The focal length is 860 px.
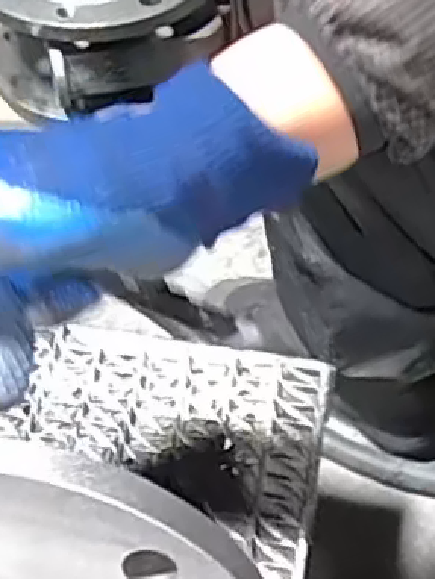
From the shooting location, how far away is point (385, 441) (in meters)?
0.693

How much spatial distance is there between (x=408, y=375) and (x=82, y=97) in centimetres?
36.5

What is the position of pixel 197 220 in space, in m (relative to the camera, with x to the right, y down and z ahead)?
(-0.007, -0.024, 0.300)

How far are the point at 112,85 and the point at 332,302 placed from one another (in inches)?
12.44

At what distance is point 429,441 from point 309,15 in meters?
0.475

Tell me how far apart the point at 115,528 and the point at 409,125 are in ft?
0.570

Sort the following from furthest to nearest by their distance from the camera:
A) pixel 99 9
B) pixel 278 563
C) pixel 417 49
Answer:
1. pixel 99 9
2. pixel 278 563
3. pixel 417 49

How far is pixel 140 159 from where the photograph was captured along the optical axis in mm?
281

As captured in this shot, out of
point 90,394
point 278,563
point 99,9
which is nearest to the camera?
point 278,563

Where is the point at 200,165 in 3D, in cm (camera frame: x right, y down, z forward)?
(-0.6, -4.2, 28.7)

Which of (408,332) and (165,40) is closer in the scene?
(408,332)

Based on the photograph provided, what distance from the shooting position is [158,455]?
507 millimetres

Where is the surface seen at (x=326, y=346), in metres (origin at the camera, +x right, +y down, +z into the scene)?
(0.077, 0.040, 0.603)

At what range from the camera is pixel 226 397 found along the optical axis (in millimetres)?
527

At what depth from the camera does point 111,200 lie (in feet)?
0.912

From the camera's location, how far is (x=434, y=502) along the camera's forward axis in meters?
0.698

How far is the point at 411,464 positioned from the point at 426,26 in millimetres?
489

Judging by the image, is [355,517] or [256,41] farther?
[355,517]

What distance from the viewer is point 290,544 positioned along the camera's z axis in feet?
1.541

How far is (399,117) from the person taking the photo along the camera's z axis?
0.305m

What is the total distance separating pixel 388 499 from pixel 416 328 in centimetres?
20.2

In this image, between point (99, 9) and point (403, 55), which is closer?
point (403, 55)

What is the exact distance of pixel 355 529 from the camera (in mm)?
689
